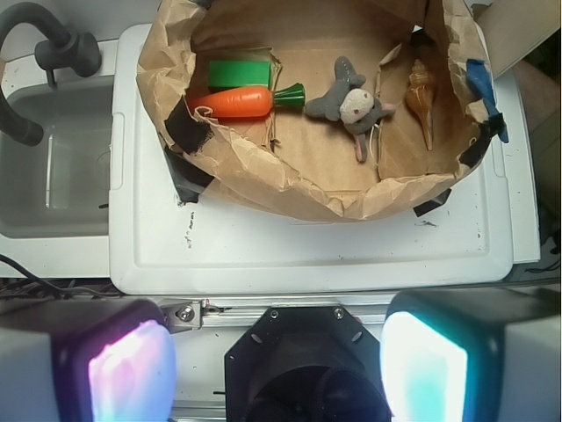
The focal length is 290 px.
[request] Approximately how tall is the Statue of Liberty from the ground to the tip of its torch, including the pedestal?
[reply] The Statue of Liberty is approximately 93 metres tall, including its pedestal.
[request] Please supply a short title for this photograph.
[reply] Small Objects in a Paper Container
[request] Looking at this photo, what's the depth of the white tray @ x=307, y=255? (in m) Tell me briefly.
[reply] In camera coordinates, the white tray @ x=307, y=255 has a depth of 0.285 m.
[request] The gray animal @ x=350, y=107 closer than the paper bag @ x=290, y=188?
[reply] Nope.
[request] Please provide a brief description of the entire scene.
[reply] An open brown paper container rests on a white plastic surface and holds several small objects, including a toy carrot, a green block, a gray plush animal and a spiral shell. A gray basin with a dark faucet is at the left. Black gripper hardware and two brightly glowing parts appear along the bottom edge.
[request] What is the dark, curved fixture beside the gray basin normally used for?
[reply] Dispensing water
